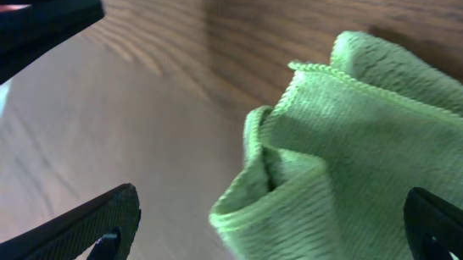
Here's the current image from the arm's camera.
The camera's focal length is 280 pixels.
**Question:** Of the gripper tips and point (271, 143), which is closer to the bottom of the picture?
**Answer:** the gripper tips

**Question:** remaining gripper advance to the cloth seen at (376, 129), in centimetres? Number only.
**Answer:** 4.1

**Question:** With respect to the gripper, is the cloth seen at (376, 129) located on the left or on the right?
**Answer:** right

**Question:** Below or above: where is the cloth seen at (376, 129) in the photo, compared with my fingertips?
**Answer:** above

